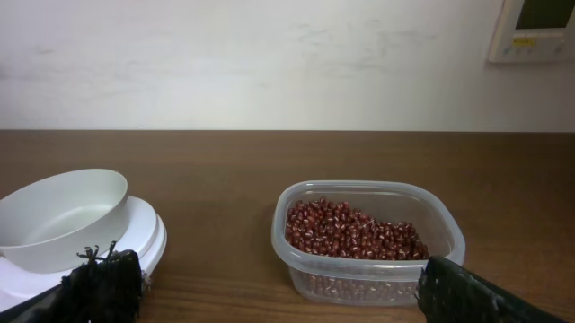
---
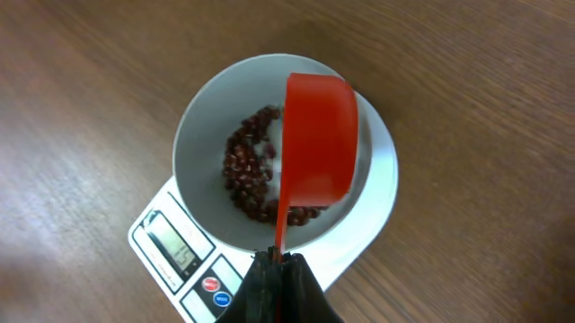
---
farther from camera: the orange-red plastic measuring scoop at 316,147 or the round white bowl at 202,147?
The round white bowl.
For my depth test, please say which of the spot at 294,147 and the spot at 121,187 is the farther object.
The spot at 121,187.
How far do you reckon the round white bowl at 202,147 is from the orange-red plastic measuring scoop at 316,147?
12.0 cm.
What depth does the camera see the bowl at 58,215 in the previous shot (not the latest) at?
32.1 cm.
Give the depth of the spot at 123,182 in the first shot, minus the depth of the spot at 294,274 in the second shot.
23.2 cm.
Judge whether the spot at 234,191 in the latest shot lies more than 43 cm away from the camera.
No.
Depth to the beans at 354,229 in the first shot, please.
28.0 cm.
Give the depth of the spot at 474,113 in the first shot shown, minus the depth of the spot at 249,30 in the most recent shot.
28.8 cm.
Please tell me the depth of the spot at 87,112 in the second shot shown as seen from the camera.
32.1 cm.
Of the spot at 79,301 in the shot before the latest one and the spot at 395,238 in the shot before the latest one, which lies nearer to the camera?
The spot at 79,301 in the shot before the latest one.
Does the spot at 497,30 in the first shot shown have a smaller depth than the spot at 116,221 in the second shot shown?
No.
